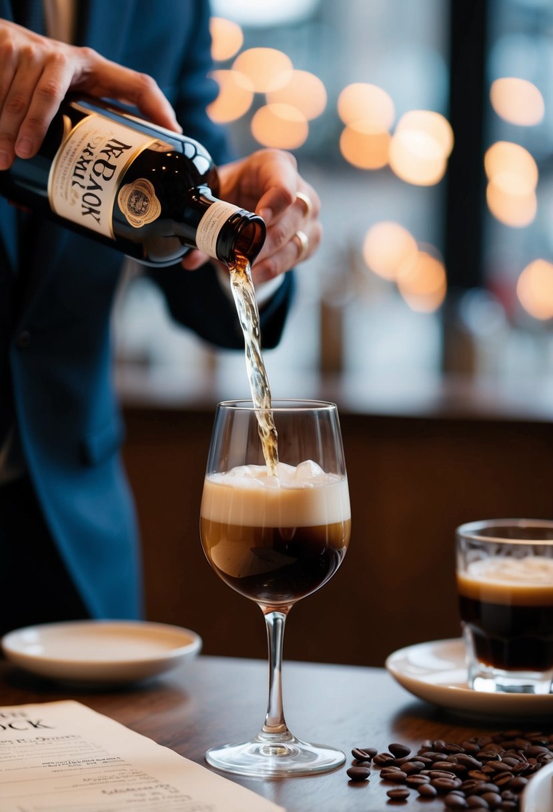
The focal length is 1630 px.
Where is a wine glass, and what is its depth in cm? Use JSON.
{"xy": [275, 546], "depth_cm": 86.7}
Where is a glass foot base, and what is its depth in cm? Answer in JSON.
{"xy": [275, 758], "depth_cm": 85.8}
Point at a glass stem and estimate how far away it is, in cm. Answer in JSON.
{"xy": [275, 675], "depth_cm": 87.6}
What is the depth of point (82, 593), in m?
1.230
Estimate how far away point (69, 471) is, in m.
1.234
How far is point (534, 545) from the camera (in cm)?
97.6
